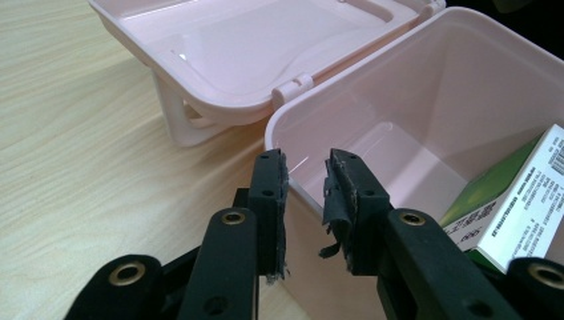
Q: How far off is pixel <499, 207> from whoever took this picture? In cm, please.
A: approximately 16.3 cm
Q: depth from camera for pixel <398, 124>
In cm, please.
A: approximately 30.4 cm
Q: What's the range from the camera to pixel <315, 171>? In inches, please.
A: approximately 10.0 in
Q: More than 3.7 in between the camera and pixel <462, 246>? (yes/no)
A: yes
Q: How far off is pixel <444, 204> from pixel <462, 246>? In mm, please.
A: approximately 121 mm
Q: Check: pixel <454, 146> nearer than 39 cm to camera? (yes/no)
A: yes
